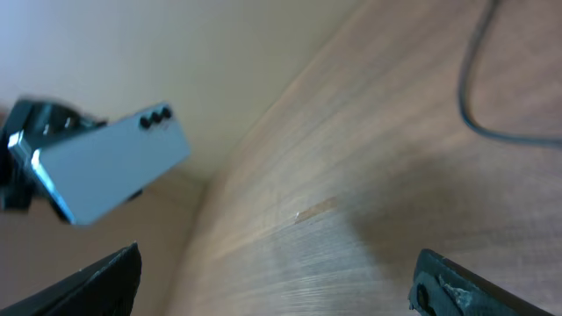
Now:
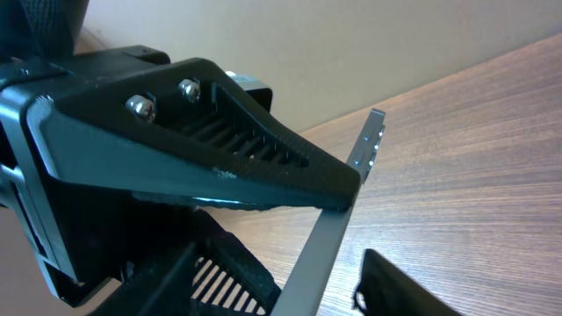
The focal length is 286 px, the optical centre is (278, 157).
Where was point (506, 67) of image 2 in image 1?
[340, 33]
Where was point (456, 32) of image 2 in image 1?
[303, 21]
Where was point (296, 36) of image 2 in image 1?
[203, 62]
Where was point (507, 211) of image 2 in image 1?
[344, 118]
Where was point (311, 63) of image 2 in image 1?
[223, 78]
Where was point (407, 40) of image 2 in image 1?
[276, 38]
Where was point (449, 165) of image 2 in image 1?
[319, 108]
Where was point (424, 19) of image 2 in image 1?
[279, 20]
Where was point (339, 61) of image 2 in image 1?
[241, 70]
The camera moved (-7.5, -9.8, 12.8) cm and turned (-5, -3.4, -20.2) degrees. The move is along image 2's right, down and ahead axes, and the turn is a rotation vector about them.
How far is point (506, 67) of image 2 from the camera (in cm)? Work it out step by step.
Match in image 1: (340, 33)
Lens distortion: small
Without the rotation = (340, 33) rotated by (5, 3.4, 20.2) degrees = (407, 34)
Shift in x = 407 − 506 = -99 px
Pixels from centre = 407 − 278 = 129 px
Depth = (focal length × move right − pixels from centre × move ahead) / shift = (286 × (-7.5) − 129 × 12.8) / (-99) = (-2145 − 1651.2) / (-99) = -3796.2 / (-99) = 38.3 cm
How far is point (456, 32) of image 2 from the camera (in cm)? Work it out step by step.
Match in image 1: (303, 21)
Lens distortion: small
Without the rotation = (303, 21) rotated by (5, 3.4, 20.2) degrees = (374, 9)
Shift in x = 374 − 456 = -82 px
Pixels from centre = 374 − 278 = 96 px
Depth = (focal length × move right − pixels from centre × move ahead) / shift = (286 × (-7.5) − 96 × 12.8) / (-82) = (-2145 − 1228.8) / (-82) = -3373.8 / (-82) = 41.1 cm
